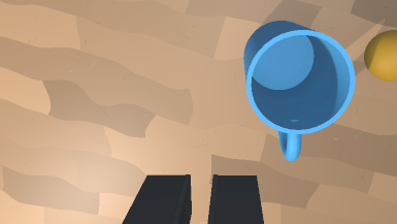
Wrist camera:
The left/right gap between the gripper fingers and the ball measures 134 mm right.
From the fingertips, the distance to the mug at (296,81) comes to 206 mm.
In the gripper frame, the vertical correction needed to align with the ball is 27 mm up.
